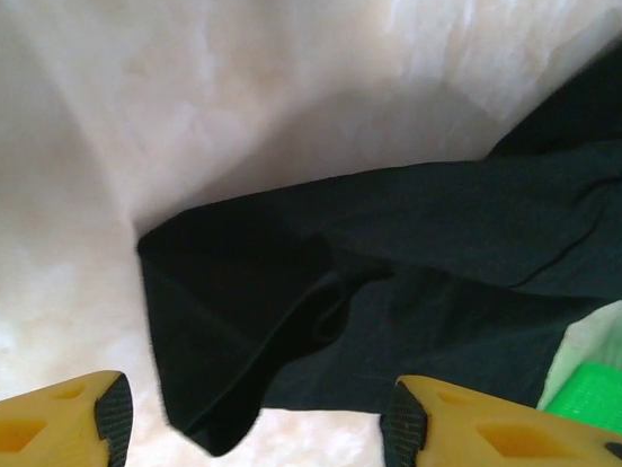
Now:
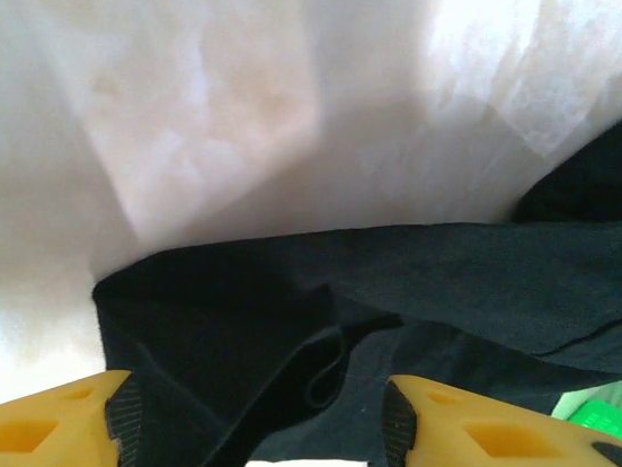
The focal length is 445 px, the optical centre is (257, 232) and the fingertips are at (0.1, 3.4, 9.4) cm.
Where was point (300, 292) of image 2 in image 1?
[302, 238]
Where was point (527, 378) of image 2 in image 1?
[510, 315]
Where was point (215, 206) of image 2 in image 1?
[225, 168]
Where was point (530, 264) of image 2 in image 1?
[493, 199]
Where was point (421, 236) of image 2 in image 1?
[399, 178]
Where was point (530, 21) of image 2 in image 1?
[469, 0]
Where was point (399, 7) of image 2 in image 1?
out of view
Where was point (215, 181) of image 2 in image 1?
[223, 145]
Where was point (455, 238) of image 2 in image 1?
[428, 178]
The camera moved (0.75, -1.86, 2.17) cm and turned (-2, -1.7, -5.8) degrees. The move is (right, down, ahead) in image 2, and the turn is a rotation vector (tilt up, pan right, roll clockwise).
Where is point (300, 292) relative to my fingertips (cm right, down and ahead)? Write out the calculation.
In image 1: (302, 238)
Lens distortion: small
Corrected for the turn = (302, 238) rotated by (2, 1.7, 5.8) degrees = (315, 228)
Parallax in y = 228 - 292 = -64 px
Pixels from centre = 228 - 232 = -4 px
Depth = (focal length * move down - pixels from centre * move ahead) / parallax = (445 * (-1.86) - (-4) * 2.17) / (-64) = (-827.7 - (-8.68)) / (-64) = -819.02 / (-64) = 12.8 cm
Right of the camera = (x - centre x) * depth / focal length = (300 - 257) * 12.8 / 445 = 1.2 cm
Down from the camera = (y - centre y) * depth / focal length = (292 - 232) * 12.8 / 445 = 1.7 cm
From the fingertips = (right, down, depth) - fingertips = (1.2, 1.7, 12.8) - (0.1, 3.4, 9.4) = (1.1, -1.7, 3.4) cm
Would closing now pinch that exact spot? no
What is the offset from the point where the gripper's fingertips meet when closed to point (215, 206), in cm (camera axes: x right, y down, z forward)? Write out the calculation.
In image 1: (225, 168)
Lens distortion: small
Corrected for the turn = (225, 168) rotated by (2, 1.7, 5.8) degrees = (246, 150)
Parallax in y = 150 - 206 = -56 px
Pixels from centre = 150 - 232 = -82 px
Depth = (focal length * move down - pixels from centre * move ahead) / parallax = (445 * (-1.86) - (-82) * 2.17) / (-56) = (-827.7 - (-177.94)) / (-56) = -649.76 / (-56) = 11.6 cm
Right of the camera = (x - centre x) * depth / focal length = (215 - 257) * 11.6 / 445 = -1.1 cm
Down from the camera = (y - centre y) * depth / focal length = (206 - 232) * 11.6 / 445 = -0.7 cm
From the fingertips = (right, down, depth) - fingertips = (-1.1, -0.7, 11.6) - (0.1, 3.4, 9.4) = (-1.2, -4.1, 2.2) cm
Would closing now pinch that exact spot? no
